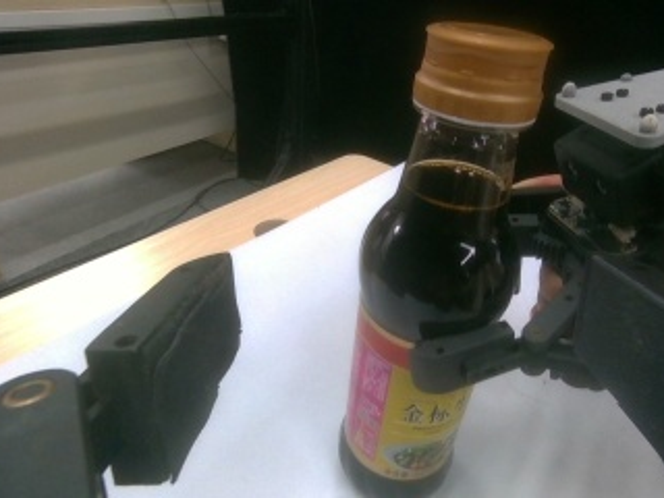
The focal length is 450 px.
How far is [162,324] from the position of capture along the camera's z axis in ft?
0.238

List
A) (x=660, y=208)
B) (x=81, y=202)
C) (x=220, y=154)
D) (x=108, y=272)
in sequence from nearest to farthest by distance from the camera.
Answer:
(x=660, y=208), (x=108, y=272), (x=81, y=202), (x=220, y=154)

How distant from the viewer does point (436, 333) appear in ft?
0.542

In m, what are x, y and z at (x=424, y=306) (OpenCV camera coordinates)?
(0.034, 0.021, 0.163)

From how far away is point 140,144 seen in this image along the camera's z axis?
1.631 m

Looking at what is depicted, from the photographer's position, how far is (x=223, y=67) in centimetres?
178.1

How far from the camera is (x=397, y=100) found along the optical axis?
1.190 meters

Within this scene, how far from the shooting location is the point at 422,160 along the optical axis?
0.154m

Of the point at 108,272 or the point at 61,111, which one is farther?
the point at 61,111

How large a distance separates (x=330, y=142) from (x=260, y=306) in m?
1.190

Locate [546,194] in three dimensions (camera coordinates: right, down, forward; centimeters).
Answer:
(10.6, -2.7, 21.4)

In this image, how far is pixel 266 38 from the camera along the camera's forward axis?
1413mm

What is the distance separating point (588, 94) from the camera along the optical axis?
0.171 meters

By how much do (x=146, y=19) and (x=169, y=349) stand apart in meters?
1.322

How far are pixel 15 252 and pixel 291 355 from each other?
1.547 meters

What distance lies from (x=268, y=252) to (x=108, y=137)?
1329mm

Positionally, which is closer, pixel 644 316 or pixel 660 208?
pixel 644 316

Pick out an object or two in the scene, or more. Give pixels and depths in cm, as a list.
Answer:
- bottle [443,281]: 15.9 cm
